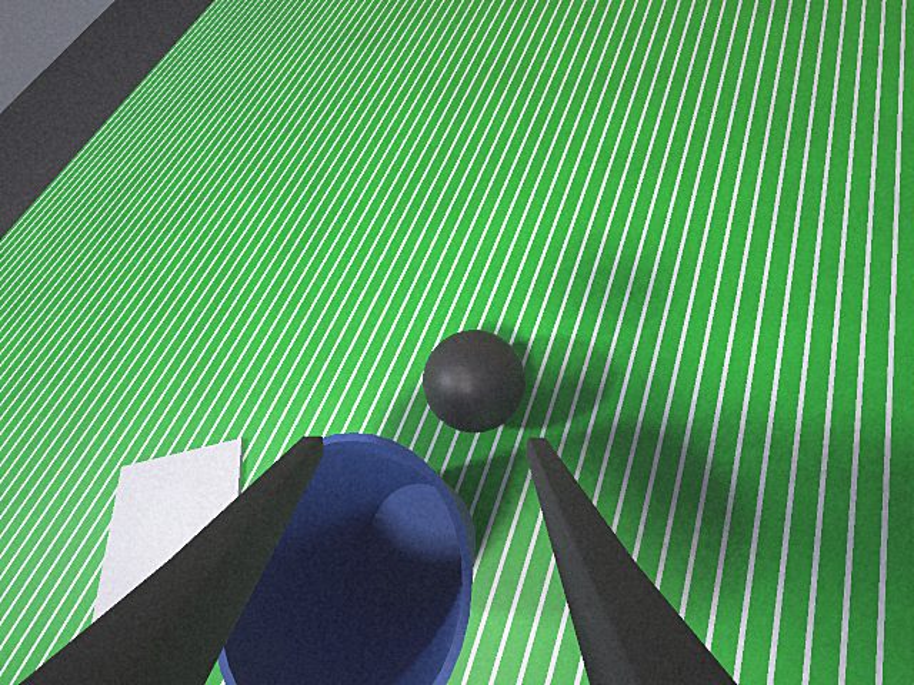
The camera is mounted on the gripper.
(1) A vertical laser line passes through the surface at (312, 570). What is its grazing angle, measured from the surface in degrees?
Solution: about 9°
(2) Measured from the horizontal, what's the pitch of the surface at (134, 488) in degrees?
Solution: about 0°
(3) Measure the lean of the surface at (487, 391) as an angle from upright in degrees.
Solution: about 54°
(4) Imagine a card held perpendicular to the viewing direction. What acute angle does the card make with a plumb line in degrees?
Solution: about 65°
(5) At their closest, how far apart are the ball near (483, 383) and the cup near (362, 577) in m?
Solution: about 0.025 metres
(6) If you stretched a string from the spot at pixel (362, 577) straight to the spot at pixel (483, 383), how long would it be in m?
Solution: about 0.120 metres
